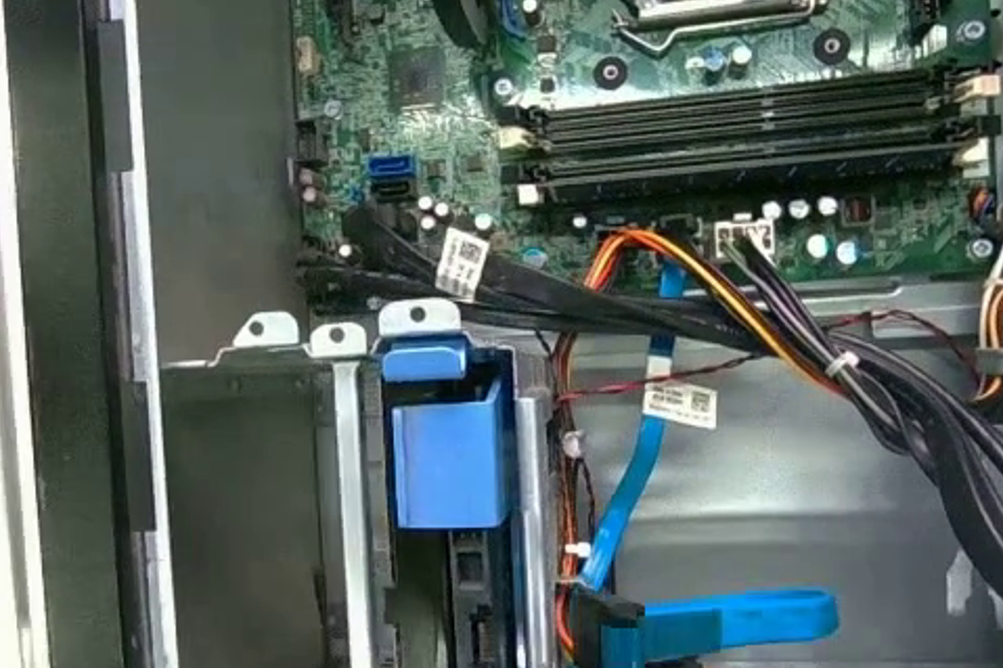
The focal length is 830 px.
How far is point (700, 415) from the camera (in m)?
0.261
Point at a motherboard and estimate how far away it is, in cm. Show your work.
Pixel: (539, 70)
Edge pixels: (298, 86), (997, 86)
Apparent span = 997 - 298 = 699 px
True span ~ 24.1 cm
Distance = focal length * true span / apparent span = 830 * 24.1 / 699 = 28.6 cm
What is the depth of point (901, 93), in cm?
27.5
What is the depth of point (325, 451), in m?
0.340
